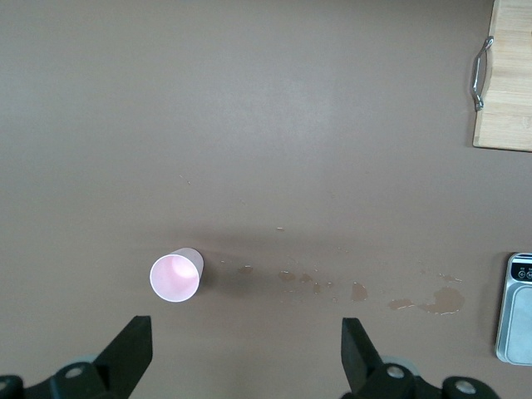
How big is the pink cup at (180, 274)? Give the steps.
Physical size ≈ 8.6 cm
Endpoints: (152, 287), (203, 265)
Apparent size = sqrt((203 - 152)^2 + (287 - 265)^2) = 56 px
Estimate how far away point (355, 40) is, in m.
0.530
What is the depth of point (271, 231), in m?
0.571
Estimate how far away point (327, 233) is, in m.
0.571
